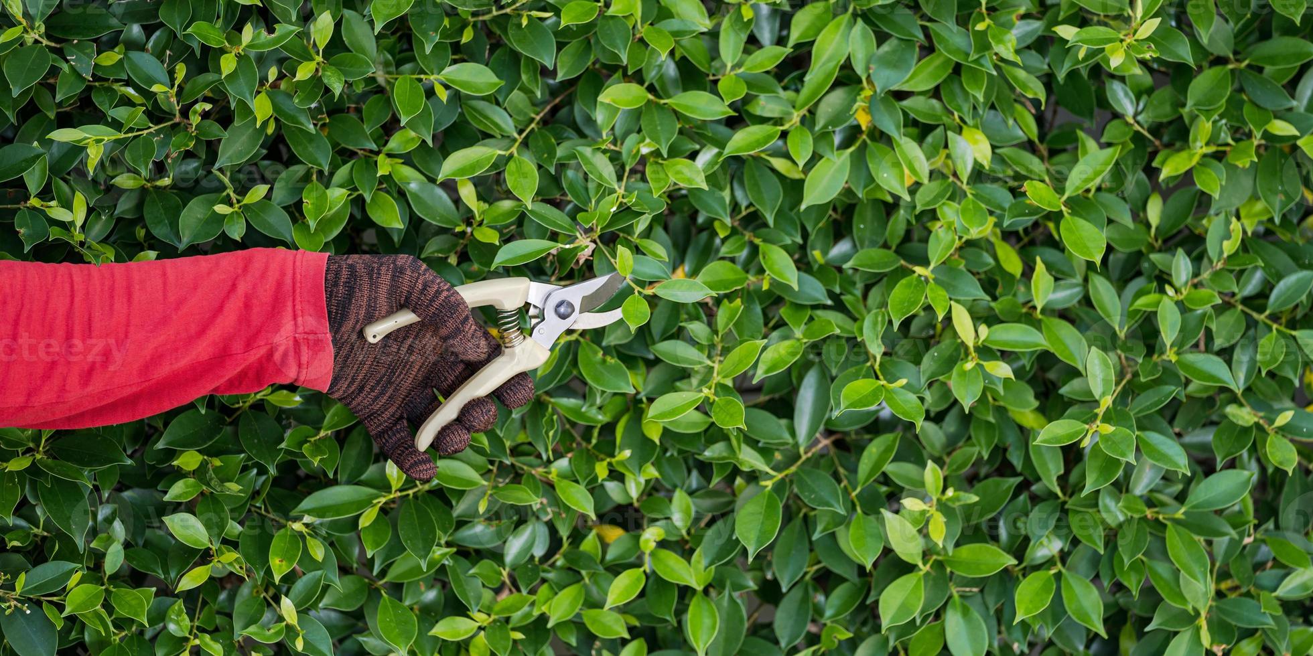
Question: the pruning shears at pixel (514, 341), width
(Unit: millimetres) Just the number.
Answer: 70

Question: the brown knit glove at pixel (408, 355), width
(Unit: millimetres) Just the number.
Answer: 115

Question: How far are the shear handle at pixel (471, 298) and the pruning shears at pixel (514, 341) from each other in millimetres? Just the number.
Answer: 43

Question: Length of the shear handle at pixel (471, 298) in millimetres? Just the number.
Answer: 120

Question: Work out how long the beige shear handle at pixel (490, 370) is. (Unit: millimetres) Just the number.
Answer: 144

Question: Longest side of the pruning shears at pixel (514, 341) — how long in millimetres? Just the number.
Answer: 185

